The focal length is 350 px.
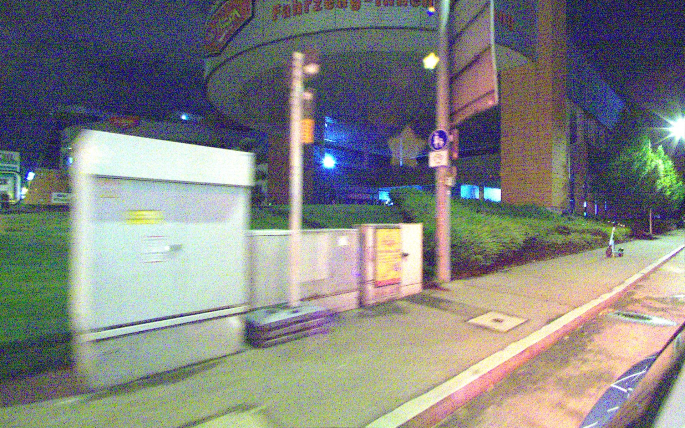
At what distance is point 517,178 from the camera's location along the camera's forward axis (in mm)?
24106

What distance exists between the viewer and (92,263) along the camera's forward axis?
8.61 ft

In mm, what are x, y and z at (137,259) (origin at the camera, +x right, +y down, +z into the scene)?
(-1618, 382, 2859)

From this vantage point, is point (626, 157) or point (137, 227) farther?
point (626, 157)

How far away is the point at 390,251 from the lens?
559 cm

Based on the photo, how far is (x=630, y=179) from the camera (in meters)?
27.5

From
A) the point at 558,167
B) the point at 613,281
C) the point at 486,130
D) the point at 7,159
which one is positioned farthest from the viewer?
the point at 7,159

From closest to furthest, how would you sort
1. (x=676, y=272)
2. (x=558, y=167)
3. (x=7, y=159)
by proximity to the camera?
(x=676, y=272)
(x=558, y=167)
(x=7, y=159)

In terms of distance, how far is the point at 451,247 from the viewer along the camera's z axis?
7.79 metres

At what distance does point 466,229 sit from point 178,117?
23.2 feet

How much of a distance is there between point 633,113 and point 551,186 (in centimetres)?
1272

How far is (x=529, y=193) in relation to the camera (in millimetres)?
23495

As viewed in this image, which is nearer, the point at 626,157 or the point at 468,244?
the point at 468,244

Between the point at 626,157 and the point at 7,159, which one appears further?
the point at 7,159

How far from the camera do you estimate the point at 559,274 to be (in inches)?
320

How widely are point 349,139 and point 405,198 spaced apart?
35294mm

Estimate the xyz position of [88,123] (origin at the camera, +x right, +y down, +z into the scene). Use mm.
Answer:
(-33507, -11114, 47572)

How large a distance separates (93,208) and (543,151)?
25558mm

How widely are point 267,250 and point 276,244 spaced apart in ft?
0.47

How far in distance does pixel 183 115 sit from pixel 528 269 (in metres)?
8.65

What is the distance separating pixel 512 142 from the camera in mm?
24408

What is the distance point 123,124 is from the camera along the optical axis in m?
46.2

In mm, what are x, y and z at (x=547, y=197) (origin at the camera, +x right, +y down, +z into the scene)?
(13456, -740, 22690)
